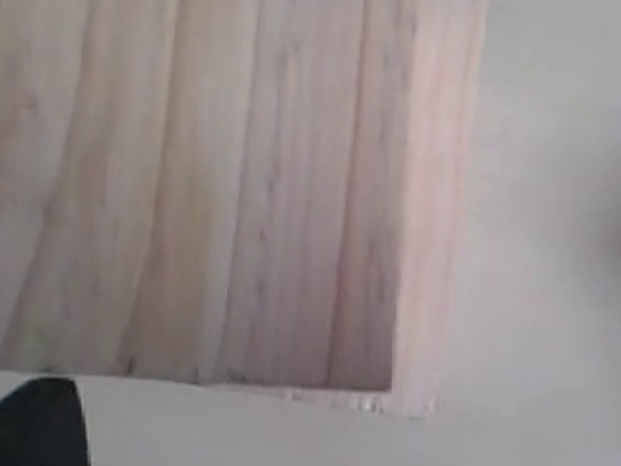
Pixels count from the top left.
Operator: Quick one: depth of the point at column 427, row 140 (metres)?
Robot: 0.169
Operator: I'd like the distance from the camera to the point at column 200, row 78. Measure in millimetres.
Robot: 114
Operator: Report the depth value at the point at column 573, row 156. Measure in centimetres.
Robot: 24.7
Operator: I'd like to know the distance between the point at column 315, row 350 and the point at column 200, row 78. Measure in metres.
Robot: 0.035
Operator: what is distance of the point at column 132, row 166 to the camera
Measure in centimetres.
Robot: 11.4
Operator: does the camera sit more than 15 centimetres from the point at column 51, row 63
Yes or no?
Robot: no
